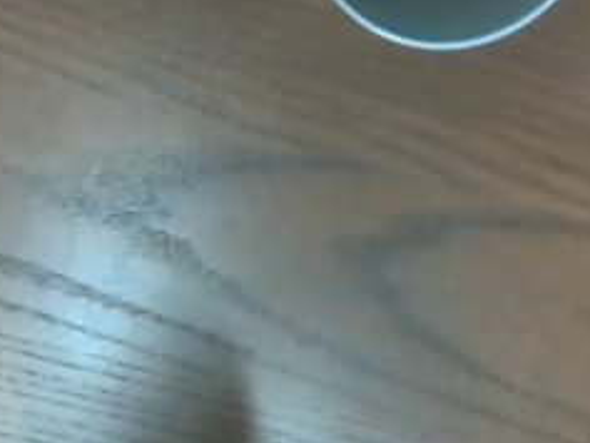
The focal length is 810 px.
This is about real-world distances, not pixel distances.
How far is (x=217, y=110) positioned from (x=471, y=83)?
92mm

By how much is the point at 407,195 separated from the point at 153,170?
0.308ft

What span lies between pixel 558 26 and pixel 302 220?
0.115 m

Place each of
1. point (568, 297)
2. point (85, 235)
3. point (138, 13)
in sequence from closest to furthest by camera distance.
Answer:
point (138, 13), point (85, 235), point (568, 297)

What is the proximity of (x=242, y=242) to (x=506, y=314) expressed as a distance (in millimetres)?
105

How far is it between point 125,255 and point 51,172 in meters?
0.041

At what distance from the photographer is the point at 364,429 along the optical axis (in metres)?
0.327

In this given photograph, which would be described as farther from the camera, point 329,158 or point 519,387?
point 519,387

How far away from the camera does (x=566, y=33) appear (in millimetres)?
291

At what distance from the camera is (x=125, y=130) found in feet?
0.944

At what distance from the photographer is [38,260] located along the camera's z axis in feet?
0.978

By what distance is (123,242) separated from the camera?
0.981 ft

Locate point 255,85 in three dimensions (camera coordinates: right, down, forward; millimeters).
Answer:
(-15, -49, 287)

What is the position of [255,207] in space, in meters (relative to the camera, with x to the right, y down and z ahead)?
(-0.015, -0.005, 0.299)

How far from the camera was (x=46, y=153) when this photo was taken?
0.288 metres

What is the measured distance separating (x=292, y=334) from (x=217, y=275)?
37 millimetres

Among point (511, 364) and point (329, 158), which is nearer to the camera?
point (329, 158)

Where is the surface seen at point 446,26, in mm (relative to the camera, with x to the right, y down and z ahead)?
(42, -54, 225)

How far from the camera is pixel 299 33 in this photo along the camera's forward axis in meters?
0.284

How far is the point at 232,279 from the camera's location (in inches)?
12.06

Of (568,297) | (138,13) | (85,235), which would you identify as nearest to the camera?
(138,13)

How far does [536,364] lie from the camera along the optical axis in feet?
1.068

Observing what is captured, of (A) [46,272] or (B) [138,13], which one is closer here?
(B) [138,13]
